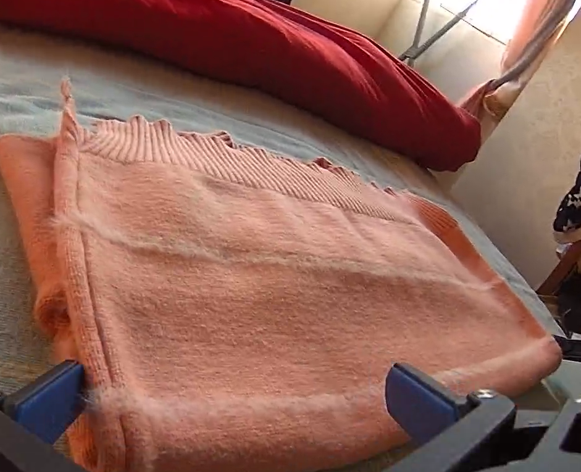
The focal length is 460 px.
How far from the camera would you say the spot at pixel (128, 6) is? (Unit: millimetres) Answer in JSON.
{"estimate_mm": 466}
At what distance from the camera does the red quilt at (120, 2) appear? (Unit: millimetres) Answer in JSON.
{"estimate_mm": 458}
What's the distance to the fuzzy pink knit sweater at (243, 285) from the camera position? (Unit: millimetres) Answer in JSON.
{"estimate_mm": 207}
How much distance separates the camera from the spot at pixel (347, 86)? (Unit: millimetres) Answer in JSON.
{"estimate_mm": 694}
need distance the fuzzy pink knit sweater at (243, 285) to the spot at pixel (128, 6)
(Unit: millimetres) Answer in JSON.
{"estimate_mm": 423}
